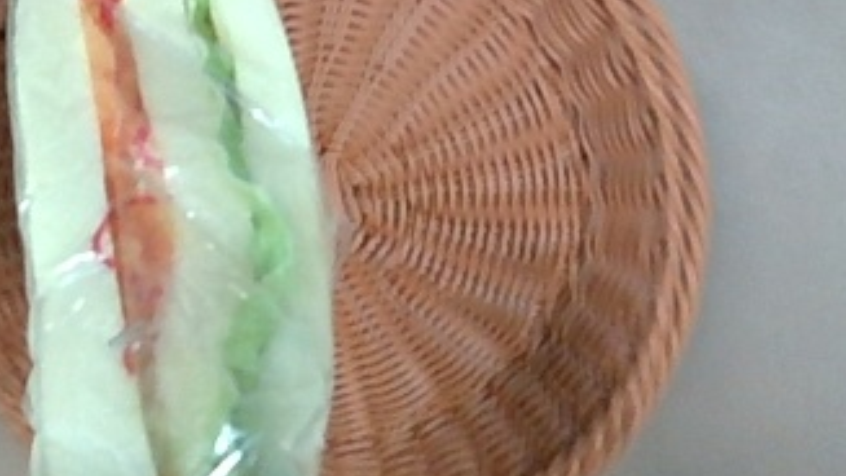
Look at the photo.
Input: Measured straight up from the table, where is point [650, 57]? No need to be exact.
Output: 5 cm.
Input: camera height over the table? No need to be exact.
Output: 41 cm.
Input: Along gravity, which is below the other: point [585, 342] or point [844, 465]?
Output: Point [844, 465].
